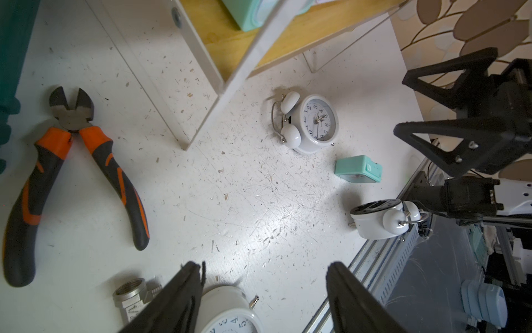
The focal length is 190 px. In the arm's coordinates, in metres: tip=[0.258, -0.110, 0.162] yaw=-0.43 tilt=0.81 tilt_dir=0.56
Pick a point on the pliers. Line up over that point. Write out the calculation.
Pliers: at (54, 144)
Where the gripper would land: (202, 232)
Gap right in the picture: about -0.131 m
Gap up in the picture: about 0.079 m
Picture right, in the arm's axes = (cos(yaw), sin(yaw)) = (cos(-0.43), sin(-0.43)) = (0.909, -0.417)
Picture up, in the arm's axes = (-sin(yaw), cos(yaw)) = (0.417, 0.909)
Move = gap right * picture right + gap up * picture up = -0.131 * (0.909, -0.417) + 0.079 * (0.417, 0.909) = (-0.086, 0.126) m
New position = tip + move = (0.258, -0.110) + (-0.086, 0.126) = (0.172, 0.016) m
Distance to move = sqrt((-0.086)^2 + 0.126^2) = 0.153 m
Lined up already (within 0.02 m)? 0.153 >= 0.02, so no
